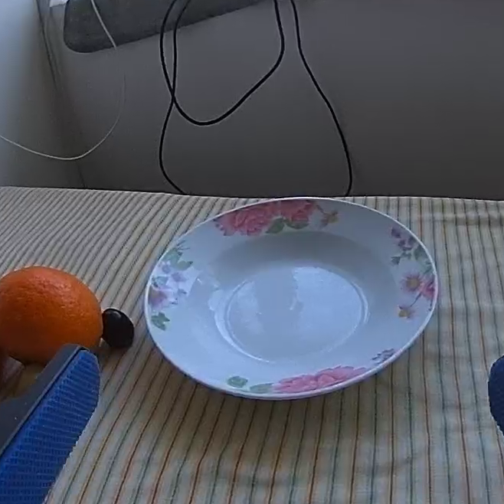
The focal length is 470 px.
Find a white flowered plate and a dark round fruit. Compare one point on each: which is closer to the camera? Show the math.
White flowered plate: pixel (289, 296), depth ≈ 30.8 cm
Dark round fruit: pixel (119, 330), depth ≈ 28.0 cm
Depths: 28.0 < 30.8
Closer to the camera: dark round fruit
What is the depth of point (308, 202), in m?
0.353
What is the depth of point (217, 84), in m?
0.576
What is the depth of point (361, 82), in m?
0.544
